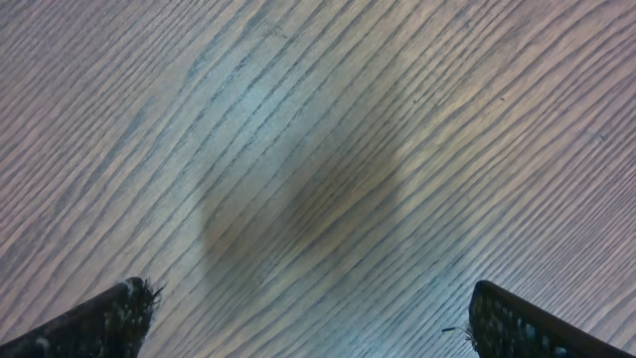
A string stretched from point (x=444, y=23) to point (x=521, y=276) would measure 16 centimeters.
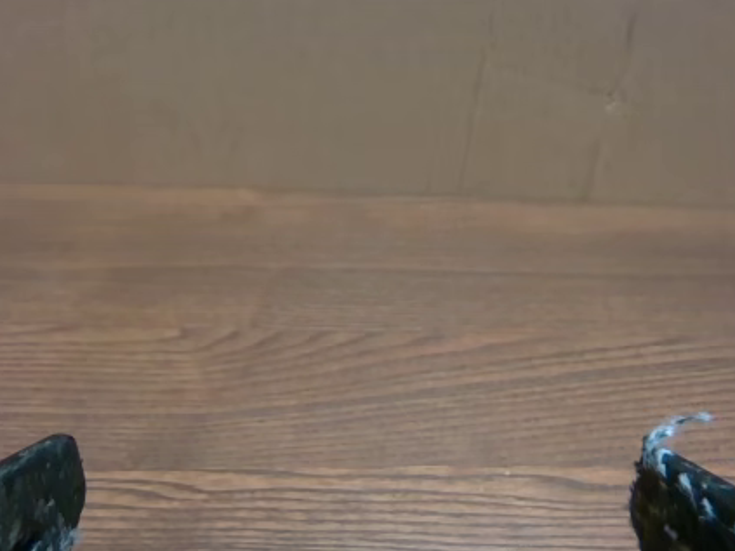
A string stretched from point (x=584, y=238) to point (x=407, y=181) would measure 19 centimeters.
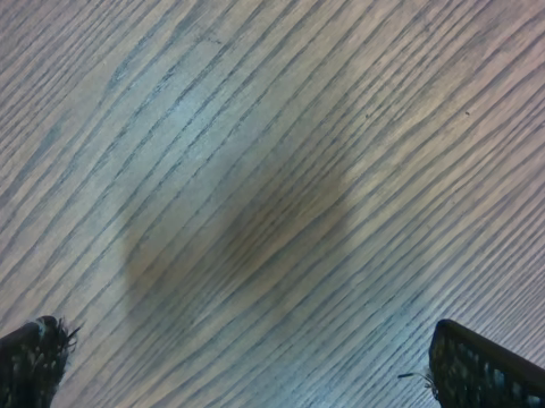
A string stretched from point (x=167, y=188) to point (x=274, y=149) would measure 6 centimeters.
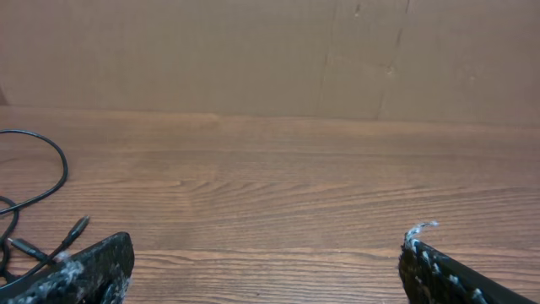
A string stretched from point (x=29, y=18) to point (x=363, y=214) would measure 66 centimeters.
